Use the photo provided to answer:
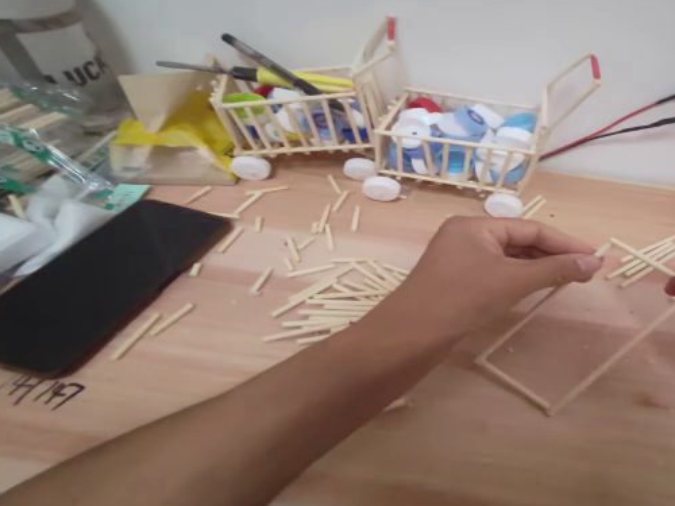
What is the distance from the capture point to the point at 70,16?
401mm

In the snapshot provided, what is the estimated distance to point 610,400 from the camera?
237mm

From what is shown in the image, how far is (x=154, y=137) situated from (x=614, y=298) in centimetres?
40.5

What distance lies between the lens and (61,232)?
0.365 m

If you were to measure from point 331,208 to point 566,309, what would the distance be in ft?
0.726

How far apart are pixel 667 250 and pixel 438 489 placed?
283 mm

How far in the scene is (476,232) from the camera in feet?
0.700

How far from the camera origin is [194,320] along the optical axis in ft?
1.052

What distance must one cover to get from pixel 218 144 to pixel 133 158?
2.57 inches

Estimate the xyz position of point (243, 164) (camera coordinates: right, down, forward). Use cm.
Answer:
(-7.7, -10.4, 40.3)

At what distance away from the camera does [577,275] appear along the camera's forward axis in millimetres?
211

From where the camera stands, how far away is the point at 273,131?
0.373 metres

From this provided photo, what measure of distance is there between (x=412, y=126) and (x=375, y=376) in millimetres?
255

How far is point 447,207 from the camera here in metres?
0.370

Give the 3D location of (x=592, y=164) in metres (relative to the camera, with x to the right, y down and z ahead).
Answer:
(0.249, -0.115, 0.369)

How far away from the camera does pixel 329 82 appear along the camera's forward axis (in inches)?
13.53

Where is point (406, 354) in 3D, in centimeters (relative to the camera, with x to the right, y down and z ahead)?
(3.1, 5.8, 18.9)
